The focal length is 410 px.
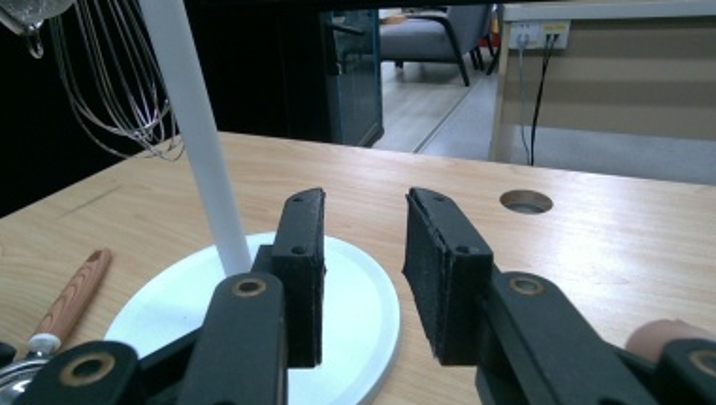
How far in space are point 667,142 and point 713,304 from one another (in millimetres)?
2295

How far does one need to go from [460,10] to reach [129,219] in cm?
320.2

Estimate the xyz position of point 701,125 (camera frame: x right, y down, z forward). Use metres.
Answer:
(1.055, -0.237, 1.299)

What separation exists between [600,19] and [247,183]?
1265 mm

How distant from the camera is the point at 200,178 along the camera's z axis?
0.738ft

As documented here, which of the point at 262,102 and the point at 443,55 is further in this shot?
the point at 443,55

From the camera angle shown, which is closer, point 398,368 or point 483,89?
point 398,368

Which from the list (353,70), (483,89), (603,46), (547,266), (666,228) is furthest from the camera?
(483,89)

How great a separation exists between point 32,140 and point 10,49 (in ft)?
0.738

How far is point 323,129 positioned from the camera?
162.5cm

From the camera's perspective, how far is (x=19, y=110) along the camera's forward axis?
1016 mm

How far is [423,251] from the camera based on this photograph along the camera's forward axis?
0.091m

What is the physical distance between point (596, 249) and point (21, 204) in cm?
131.9

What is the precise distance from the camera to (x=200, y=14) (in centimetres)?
135.2

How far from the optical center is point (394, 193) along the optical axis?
45.4cm

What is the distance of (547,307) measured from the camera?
6.6 centimetres

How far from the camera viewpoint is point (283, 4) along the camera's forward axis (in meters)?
1.218

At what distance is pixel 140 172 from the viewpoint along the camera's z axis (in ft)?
1.820

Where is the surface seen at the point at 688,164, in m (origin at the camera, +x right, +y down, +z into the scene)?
(1.493, -0.170, 1.904)

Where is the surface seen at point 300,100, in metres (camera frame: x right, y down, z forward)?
(-0.220, -0.386, 1.556)

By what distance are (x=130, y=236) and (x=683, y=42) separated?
150.2 cm

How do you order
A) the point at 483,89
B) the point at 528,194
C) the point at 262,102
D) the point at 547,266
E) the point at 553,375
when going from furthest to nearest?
the point at 483,89, the point at 262,102, the point at 528,194, the point at 547,266, the point at 553,375

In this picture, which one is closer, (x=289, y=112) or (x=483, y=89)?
(x=289, y=112)
